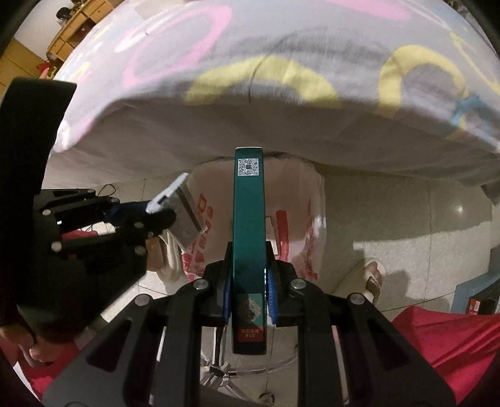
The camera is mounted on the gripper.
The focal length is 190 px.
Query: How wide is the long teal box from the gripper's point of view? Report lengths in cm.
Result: 1.6
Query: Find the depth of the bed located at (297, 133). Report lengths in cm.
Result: 15.8
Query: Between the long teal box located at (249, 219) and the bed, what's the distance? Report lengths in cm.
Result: 10.1
